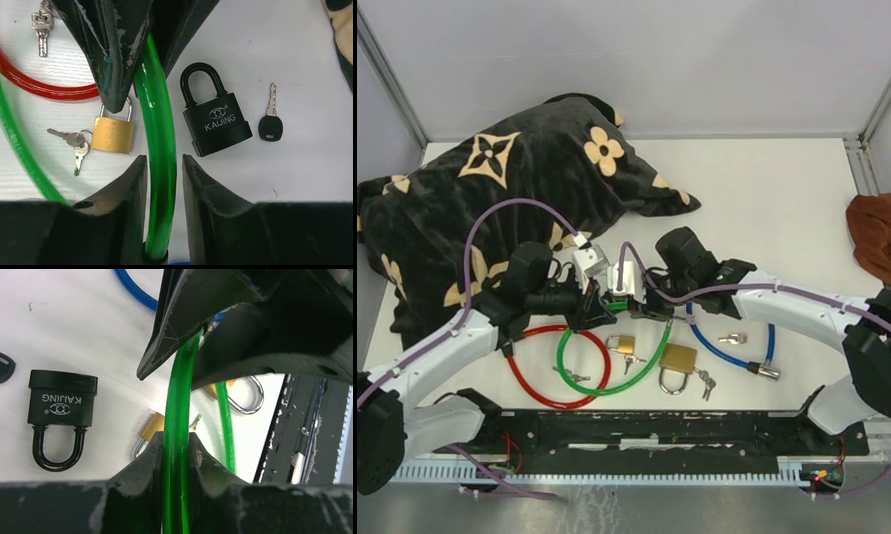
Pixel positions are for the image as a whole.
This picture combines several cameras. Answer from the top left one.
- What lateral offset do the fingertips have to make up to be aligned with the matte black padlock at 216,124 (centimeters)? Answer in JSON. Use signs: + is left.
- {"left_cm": -4.7}
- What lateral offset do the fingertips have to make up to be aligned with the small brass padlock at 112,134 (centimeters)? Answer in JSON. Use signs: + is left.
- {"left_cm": 5.0}
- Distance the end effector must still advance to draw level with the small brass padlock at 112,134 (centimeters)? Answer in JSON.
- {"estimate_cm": 5.8}
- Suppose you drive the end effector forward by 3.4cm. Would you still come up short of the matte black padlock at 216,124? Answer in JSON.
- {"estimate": true}
